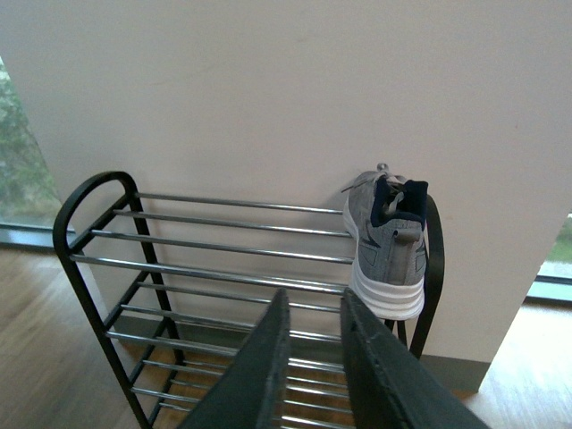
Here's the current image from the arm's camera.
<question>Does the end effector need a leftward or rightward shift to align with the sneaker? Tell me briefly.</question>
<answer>Hmm, right.</answer>
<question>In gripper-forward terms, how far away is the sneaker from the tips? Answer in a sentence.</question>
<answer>It's 19.2 cm.</answer>
